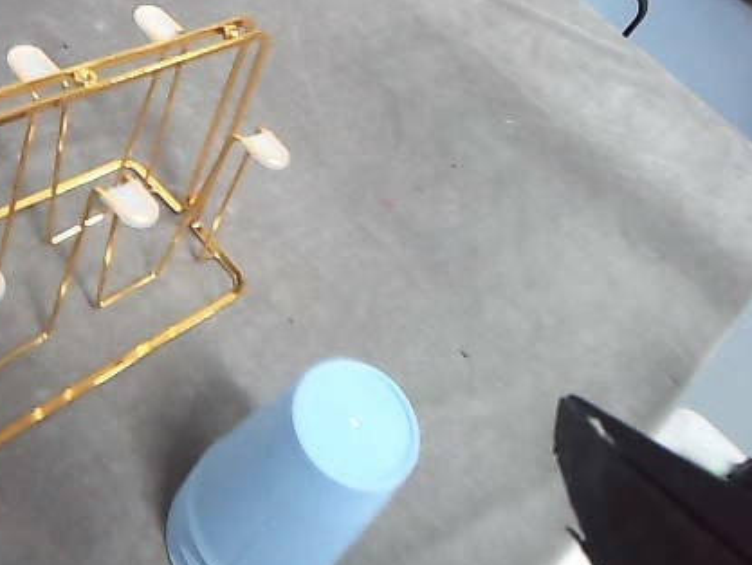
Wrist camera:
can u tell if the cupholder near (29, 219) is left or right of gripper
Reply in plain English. Should be left.
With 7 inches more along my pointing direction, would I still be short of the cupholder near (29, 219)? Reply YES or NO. YES.
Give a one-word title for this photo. Tabletop
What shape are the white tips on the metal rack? The white tips are flattened with rounded ends.
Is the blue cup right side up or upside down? The blue cup is upside down, with its base facing up.
